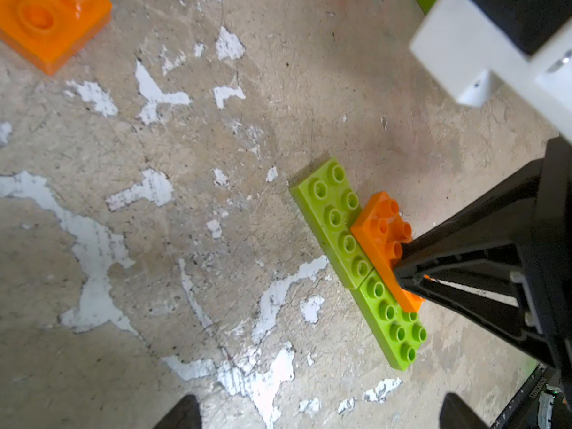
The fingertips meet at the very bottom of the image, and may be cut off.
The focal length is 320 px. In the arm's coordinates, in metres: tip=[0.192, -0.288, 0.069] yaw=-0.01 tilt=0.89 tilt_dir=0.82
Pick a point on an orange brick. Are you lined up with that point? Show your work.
Orange brick: at (34, 2)
Spot straight below the gripper: (238, 371)
Offset right in the image ~ -0.077 m
Offset up in the image ~ 0.115 m
Image right, in the arm's axes = (cos(yaw), sin(yaw)) = (cos(-0.01), sin(-0.01)) = (1.000, -0.010)
Image up, in the arm's axes = (-sin(yaw), cos(yaw)) = (0.010, 1.000)
Move = offset right * image right + offset up * image up = -0.077 * (1.000, -0.010) + 0.115 * (0.010, 1.000) = (-0.076, 0.116) m
Goal = tip + move = (0.192, -0.288) + (-0.076, 0.116) = (0.116, -0.172) m
Distance to move = sqrt((-0.076)**2 + 0.116**2) = 0.139 m
Lined up (within 0.02 m)? 0.139 >= 0.02, so no
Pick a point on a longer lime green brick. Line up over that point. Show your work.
Longer lime green brick: at (326, 198)
Spot straight below the gripper: (238, 371)
Offset right in the image ~ 0.041 m
Offset up in the image ~ 0.077 m
Image right, in the arm's axes = (cos(yaw), sin(yaw)) = (cos(-0.01), sin(-0.01)) = (1.000, -0.010)
Image up, in the arm's axes = (-sin(yaw), cos(yaw)) = (0.010, 1.000)
Move = offset right * image right + offset up * image up = 0.041 * (1.000, -0.010) + 0.077 * (0.010, 1.000) = (0.042, 0.077) m
Goal = tip + move = (0.192, -0.288) + (0.042, 0.077) = (0.234, -0.211) m
Distance to move = sqrt(0.042**2 + 0.077**2) = 0.088 m
Lined up to begin with (within 0.02 m)? 0.088 >= 0.02, so no
